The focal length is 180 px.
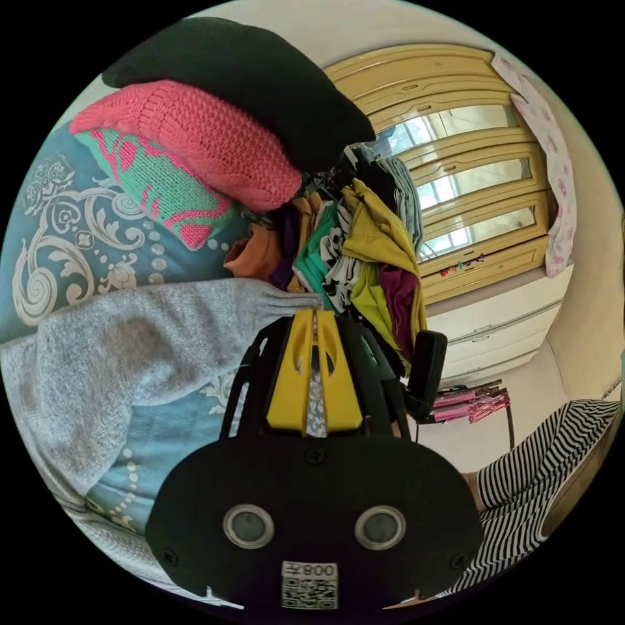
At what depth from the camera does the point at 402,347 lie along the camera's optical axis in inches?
9.78

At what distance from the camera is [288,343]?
0.309ft

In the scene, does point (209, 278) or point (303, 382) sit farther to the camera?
point (209, 278)

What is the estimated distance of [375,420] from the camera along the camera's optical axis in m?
0.062

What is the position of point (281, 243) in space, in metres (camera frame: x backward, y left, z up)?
(-0.288, 0.056, 0.124)

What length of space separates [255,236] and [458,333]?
1919mm

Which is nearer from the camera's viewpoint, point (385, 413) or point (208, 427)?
point (385, 413)

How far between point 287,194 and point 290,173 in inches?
0.96

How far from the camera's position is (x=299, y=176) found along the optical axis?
171 millimetres

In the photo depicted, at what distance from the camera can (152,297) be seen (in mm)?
150

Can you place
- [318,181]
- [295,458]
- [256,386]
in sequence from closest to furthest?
[295,458] → [256,386] → [318,181]

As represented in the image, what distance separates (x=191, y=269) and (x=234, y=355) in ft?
0.412

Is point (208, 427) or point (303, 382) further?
point (208, 427)

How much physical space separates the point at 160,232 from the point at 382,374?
281 mm

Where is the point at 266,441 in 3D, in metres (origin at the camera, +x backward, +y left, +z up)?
(-0.051, 0.016, -0.040)

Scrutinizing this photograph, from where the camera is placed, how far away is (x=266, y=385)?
0.074m

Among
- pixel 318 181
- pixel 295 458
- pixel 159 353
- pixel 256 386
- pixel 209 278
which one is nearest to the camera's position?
pixel 295 458

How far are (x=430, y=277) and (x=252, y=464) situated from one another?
135.6cm

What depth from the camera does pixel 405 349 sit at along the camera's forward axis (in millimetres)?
249

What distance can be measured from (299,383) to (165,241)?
0.245 metres

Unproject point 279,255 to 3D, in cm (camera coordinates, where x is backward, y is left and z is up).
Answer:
(-27.4, 5.5, 9.8)

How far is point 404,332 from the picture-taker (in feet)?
0.800

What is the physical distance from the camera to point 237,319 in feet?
0.750
